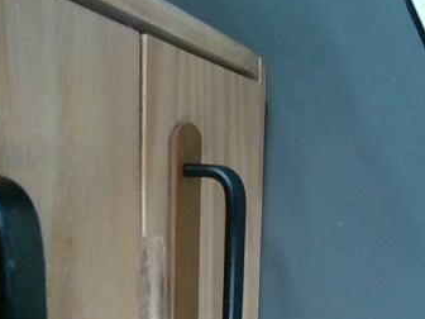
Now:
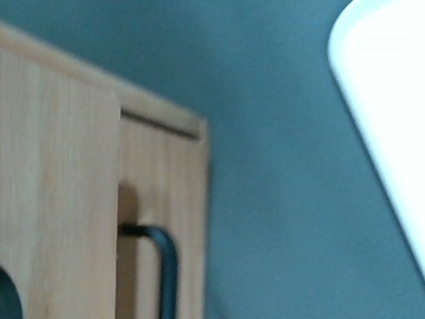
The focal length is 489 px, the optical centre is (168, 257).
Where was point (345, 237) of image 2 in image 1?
[416, 178]
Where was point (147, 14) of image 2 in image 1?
out of view
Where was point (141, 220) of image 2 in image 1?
[203, 160]
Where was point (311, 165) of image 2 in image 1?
[379, 101]
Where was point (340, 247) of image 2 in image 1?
[410, 189]
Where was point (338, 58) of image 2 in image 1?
out of view
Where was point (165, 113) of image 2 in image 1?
[224, 48]
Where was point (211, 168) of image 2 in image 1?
[269, 111]
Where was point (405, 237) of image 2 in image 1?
out of view
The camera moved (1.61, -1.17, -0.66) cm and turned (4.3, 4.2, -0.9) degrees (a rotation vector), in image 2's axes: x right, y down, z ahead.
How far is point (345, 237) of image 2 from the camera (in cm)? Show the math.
Same point in image 1: (416, 178)
Lens distortion: small
Without the rotation = (416, 178) rotated by (-4.3, -4.2, 0.9) degrees = (371, 221)
Shift in x = 371 - 345 = 26 px
Pixels from centre = 371 - 168 = 203 px
Depth = (focal length * move right - pixels from centre * move ahead) / shift = (489 * 1.61 - 203 * (-0.66)) / 26 = (787.29 - (-133.98)) / 26 = 921.27 / 26 = 35.4 cm
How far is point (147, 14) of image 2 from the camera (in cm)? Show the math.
Same point in image 1: out of view, so can't triangulate
Depth ≈ 40.5 cm
